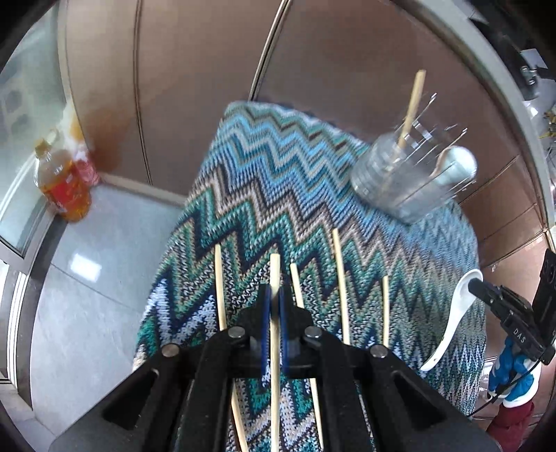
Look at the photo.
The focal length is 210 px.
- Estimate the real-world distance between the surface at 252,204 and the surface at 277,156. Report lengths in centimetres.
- About 8.5 cm.
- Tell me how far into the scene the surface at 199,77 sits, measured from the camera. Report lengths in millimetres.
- Estimated at 288 mm.
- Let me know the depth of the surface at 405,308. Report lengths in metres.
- About 0.219 m from the camera.
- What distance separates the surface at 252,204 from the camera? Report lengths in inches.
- The surface at 252,204 sits about 8.3 in away.
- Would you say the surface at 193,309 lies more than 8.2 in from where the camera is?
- no
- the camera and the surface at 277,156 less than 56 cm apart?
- yes
